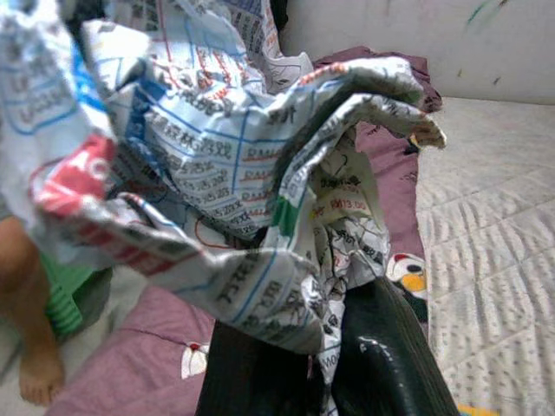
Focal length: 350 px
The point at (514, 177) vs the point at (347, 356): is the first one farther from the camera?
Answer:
Yep
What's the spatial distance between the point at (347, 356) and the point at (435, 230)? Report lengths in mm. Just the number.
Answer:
660
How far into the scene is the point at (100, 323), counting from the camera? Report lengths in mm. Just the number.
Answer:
984
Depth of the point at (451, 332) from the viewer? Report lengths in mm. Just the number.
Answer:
488
